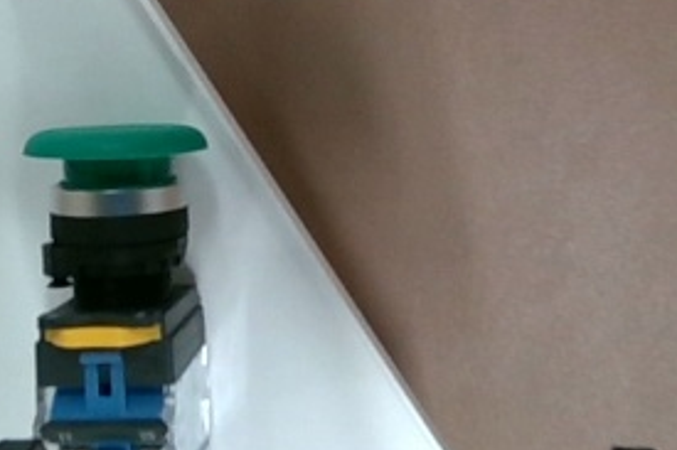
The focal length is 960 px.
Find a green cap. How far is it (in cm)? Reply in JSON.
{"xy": [107, 156], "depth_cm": 20.1}
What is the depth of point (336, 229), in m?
0.307
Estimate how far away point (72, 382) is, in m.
0.199
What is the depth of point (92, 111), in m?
0.233
